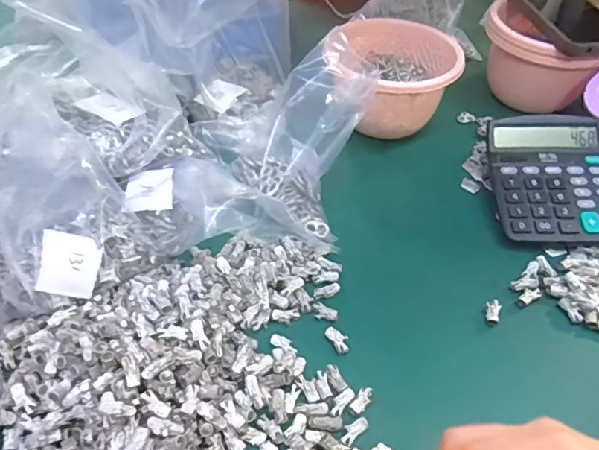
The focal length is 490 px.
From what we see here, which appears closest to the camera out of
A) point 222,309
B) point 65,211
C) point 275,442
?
point 275,442

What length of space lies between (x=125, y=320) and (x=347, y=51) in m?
0.313

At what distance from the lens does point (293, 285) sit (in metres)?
0.407

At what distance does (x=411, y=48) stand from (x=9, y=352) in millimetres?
517

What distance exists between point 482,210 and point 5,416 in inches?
17.47

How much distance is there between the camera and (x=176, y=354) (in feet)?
1.094

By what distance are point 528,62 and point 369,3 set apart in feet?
0.772

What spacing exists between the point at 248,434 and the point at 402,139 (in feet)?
1.220

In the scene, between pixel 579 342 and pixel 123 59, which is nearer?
pixel 579 342

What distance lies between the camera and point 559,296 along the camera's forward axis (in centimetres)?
41.6

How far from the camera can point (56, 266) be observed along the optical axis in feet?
1.228

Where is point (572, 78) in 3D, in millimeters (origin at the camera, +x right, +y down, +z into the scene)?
(305, -162, 553)

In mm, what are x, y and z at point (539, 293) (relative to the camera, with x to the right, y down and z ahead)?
(207, 60, 418)

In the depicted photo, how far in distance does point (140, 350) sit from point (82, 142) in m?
0.209

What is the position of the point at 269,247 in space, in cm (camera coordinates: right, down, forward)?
(-2.6, 2.1, 43.3)

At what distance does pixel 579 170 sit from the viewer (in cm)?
49.4

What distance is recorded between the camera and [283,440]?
321mm

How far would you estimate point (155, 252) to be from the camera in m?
0.422

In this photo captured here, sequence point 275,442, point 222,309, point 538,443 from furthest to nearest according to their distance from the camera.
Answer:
point 222,309 → point 275,442 → point 538,443

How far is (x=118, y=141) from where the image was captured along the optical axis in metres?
0.449

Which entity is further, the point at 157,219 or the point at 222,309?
the point at 157,219

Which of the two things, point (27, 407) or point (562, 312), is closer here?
point (27, 407)

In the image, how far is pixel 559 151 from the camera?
509mm
